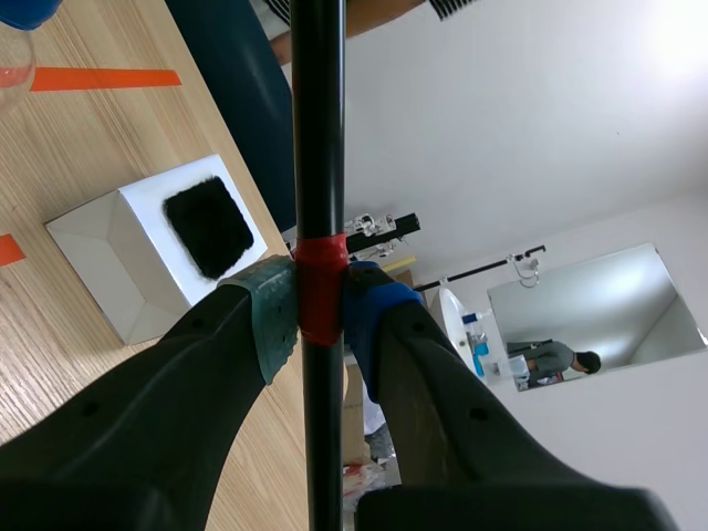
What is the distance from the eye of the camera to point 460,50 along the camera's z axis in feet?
5.09

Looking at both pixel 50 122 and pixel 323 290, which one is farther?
pixel 50 122

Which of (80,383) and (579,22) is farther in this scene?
(579,22)

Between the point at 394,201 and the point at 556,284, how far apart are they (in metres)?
1.20

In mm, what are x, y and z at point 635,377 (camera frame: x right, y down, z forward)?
(1507, 631, 2350)

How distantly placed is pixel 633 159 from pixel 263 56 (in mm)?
2141

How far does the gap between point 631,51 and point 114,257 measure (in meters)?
1.93

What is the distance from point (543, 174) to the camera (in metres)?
2.18

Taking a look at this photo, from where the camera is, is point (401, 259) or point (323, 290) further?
point (401, 259)

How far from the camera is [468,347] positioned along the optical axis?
2.69 meters

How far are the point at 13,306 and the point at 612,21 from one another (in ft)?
6.11

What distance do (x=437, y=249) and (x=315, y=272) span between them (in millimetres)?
2631

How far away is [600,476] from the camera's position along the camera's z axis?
7.443 ft

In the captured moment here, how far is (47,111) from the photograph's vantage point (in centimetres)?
35.3

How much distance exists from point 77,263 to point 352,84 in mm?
1465

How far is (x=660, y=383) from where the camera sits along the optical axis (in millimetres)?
2301

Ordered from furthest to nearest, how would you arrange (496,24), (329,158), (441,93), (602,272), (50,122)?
1. (602,272)
2. (441,93)
3. (496,24)
4. (50,122)
5. (329,158)

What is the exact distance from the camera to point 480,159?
204.7 cm

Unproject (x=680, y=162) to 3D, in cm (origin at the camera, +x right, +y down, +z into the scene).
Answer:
(166.2, -52.5, 222.0)

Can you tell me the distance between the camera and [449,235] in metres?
2.57

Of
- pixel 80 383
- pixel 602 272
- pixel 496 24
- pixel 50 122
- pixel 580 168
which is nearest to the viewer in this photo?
pixel 80 383

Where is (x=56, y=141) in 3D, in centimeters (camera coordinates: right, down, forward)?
(-25.2, -10.1, 35.4)

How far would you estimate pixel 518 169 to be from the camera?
2.14 meters
